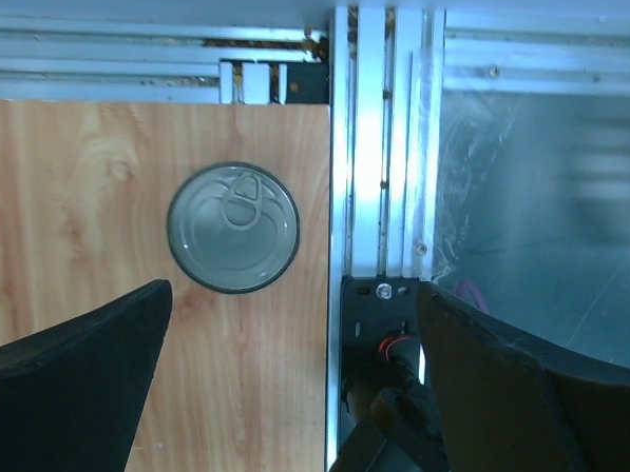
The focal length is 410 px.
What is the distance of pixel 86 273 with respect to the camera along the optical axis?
32.4 centimetres

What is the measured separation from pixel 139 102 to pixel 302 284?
0.192 metres

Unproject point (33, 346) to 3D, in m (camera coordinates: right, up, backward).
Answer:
(-0.061, -0.024, -0.087)

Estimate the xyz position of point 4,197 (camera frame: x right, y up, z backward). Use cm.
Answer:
(-23.8, 3.0, -30.9)

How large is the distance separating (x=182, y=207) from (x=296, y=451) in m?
0.263

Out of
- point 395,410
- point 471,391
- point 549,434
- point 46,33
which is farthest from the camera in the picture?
point 46,33

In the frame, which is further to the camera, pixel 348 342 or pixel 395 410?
pixel 348 342

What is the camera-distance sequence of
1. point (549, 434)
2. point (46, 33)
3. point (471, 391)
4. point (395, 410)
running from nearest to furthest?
1. point (549, 434)
2. point (471, 391)
3. point (395, 410)
4. point (46, 33)

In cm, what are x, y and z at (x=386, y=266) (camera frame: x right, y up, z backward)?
(6.1, -2.6, -35.3)

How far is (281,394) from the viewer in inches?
14.12

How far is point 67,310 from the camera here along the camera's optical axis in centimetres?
32.7

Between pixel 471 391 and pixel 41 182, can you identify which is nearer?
pixel 471 391

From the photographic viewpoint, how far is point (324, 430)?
1.209 ft

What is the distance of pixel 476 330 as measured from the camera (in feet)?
0.323

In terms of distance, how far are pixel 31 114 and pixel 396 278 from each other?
315 millimetres

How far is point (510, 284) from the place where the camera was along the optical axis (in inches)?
14.46

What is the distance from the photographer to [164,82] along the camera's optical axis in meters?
0.323

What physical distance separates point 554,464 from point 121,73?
0.356 m

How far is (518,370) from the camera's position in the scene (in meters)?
0.077

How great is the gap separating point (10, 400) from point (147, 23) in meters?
0.330

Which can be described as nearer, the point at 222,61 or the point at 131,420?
the point at 131,420

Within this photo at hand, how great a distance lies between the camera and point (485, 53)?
335mm
